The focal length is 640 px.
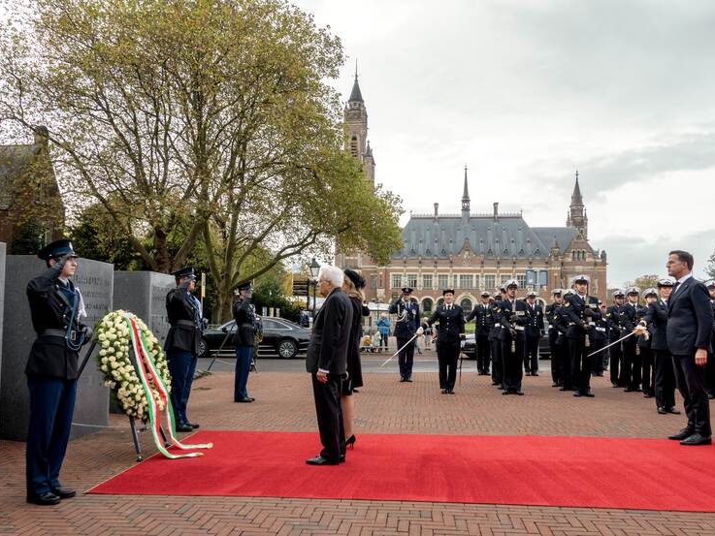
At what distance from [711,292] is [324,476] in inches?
414

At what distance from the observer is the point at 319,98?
25.1m

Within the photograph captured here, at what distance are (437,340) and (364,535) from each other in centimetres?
897

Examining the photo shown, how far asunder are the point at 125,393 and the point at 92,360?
223 centimetres

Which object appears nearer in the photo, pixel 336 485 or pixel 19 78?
pixel 336 485

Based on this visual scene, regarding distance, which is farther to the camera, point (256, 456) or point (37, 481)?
point (256, 456)

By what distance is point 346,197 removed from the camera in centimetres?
2714

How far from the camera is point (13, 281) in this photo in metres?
8.06

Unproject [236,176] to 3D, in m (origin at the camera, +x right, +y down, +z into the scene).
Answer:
(-4.42, -3.32, 23.37)

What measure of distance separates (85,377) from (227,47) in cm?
1409

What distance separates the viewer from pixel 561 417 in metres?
9.83

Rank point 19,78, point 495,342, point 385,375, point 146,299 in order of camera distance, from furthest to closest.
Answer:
point 19,78, point 385,375, point 495,342, point 146,299

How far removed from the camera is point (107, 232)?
2331cm

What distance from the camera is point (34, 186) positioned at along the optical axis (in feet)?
69.9

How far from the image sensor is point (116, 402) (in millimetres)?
7163

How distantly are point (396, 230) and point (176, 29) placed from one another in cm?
1591

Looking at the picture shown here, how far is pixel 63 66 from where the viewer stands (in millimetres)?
20410

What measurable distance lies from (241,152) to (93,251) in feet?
52.9

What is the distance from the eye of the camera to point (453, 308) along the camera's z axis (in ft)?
43.5

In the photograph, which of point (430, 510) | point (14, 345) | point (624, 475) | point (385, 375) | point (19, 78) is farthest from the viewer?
point (19, 78)

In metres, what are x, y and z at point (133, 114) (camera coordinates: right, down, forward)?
(-7.56, -5.17, 21.67)

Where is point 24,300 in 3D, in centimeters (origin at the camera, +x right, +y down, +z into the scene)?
(-416, 41, 804)

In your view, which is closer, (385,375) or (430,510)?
(430,510)
